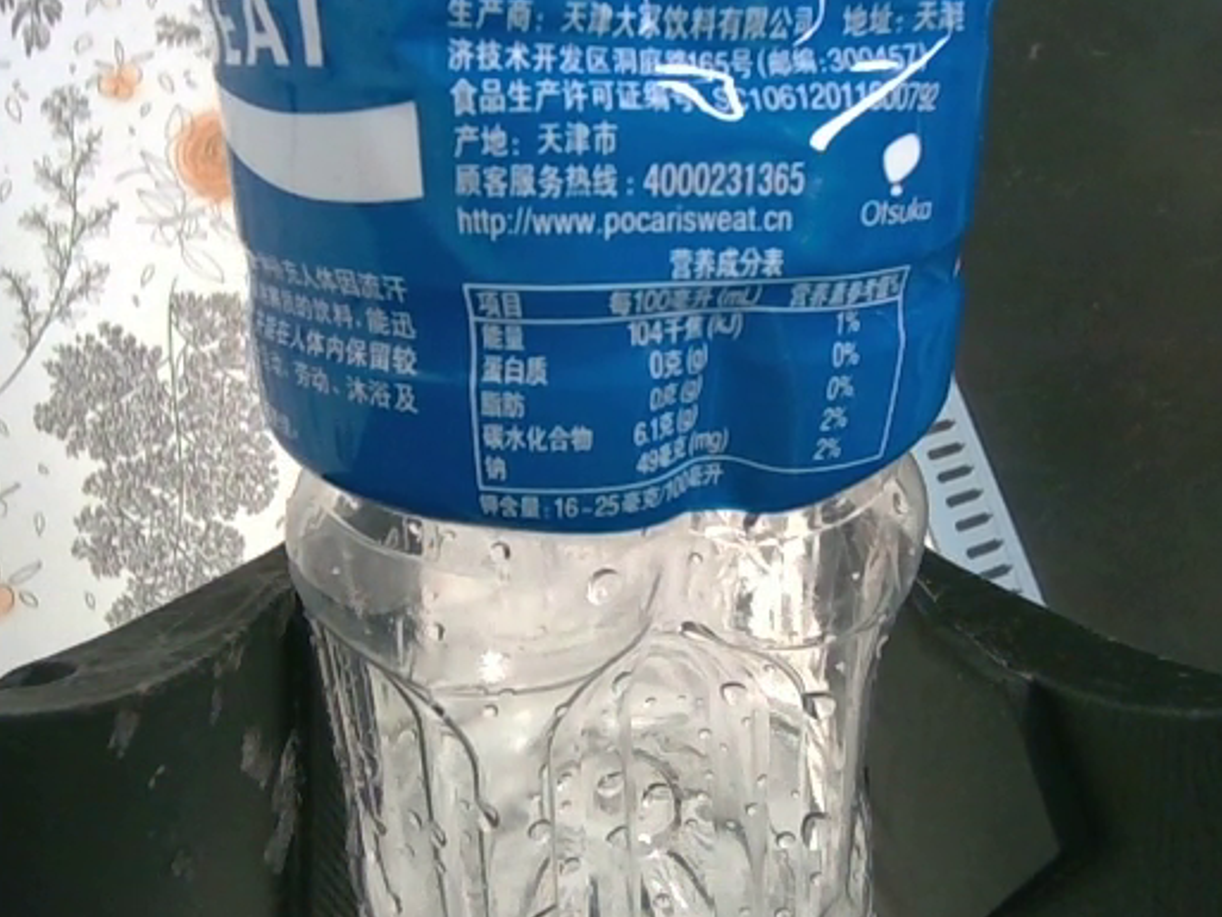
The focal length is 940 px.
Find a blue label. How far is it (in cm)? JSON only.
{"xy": [603, 98], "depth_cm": 5.7}
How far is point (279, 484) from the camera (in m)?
0.35
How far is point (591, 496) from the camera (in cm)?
6.5
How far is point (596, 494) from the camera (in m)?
0.07
